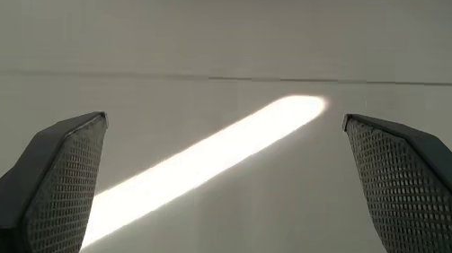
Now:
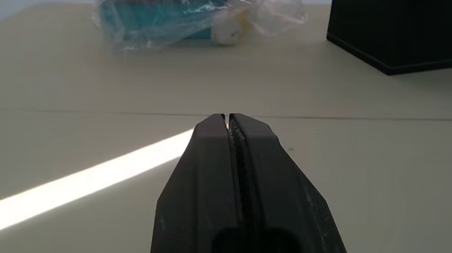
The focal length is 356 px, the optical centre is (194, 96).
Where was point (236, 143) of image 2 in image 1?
on the gripper
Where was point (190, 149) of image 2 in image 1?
on the gripper
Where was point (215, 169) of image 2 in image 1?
on the gripper
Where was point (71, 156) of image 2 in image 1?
[124, 146]
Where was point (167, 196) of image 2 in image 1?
on the gripper
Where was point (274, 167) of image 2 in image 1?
on the gripper
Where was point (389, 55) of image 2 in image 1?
out of view
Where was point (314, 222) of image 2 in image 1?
on the gripper
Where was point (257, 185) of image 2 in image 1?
on the gripper
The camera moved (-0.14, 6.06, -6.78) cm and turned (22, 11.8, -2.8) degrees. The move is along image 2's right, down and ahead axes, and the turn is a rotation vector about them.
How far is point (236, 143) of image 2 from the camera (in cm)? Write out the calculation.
Same point in image 1: it moves with the camera, so can't triangulate
Depth ≈ 8.2 cm
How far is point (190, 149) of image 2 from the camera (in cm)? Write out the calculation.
Same point in image 1: it moves with the camera, so can't triangulate
Depth ≈ 7.8 cm
